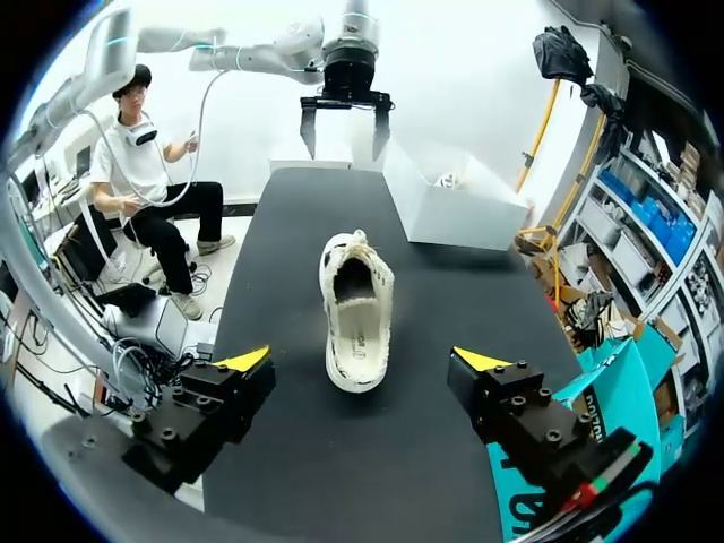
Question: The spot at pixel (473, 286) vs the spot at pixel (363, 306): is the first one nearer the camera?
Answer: no

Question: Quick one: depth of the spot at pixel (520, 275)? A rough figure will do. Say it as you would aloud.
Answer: twenty inches

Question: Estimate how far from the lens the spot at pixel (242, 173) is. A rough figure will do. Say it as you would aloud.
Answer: fifty-seven inches

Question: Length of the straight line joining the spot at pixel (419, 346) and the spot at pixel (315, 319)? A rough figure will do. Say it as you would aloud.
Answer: six inches

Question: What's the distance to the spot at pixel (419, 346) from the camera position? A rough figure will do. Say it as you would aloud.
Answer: thirteen inches

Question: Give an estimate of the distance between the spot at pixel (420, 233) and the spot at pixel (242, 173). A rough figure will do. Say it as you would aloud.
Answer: fifty-nine inches

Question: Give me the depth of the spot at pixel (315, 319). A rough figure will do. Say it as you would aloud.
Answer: fourteen inches

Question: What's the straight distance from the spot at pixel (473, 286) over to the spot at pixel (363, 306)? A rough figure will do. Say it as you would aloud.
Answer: ten inches

